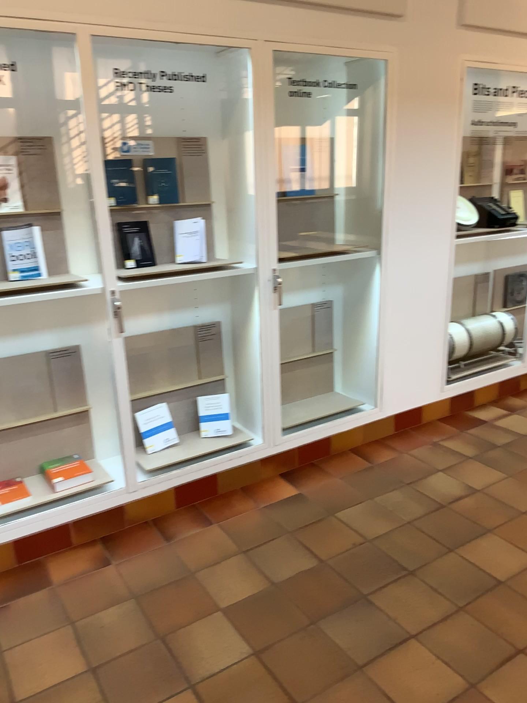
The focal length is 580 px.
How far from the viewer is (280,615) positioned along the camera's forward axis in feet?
7.15

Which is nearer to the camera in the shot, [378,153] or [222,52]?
[222,52]

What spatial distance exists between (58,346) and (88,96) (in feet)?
3.74

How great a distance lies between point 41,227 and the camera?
8.56ft

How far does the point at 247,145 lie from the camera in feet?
9.10

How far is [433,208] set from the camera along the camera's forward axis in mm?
3451

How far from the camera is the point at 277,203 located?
10.7ft

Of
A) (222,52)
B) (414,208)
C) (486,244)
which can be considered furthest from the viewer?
(486,244)

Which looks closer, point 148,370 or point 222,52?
point 222,52

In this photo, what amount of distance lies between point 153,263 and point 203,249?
12.5 inches

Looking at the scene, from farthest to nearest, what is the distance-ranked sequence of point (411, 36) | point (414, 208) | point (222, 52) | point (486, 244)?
point (486, 244), point (414, 208), point (411, 36), point (222, 52)

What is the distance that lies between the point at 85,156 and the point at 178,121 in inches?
20.3

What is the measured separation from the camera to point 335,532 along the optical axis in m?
2.66

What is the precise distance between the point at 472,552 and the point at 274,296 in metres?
1.50

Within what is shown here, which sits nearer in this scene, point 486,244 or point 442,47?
point 442,47

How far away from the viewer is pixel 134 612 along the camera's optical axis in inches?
87.1

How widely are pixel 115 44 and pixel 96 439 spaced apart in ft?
6.09

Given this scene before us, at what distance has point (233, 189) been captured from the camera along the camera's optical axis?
3.00m

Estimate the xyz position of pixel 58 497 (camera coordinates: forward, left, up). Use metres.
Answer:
(2.68, 0.94, -0.70)

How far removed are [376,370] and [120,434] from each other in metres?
1.58

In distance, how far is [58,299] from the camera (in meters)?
2.67

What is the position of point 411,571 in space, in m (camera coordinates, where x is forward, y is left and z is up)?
(2.38, -0.61, -0.93)

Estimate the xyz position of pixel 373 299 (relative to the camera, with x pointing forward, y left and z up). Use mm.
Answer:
(3377, -642, 257)
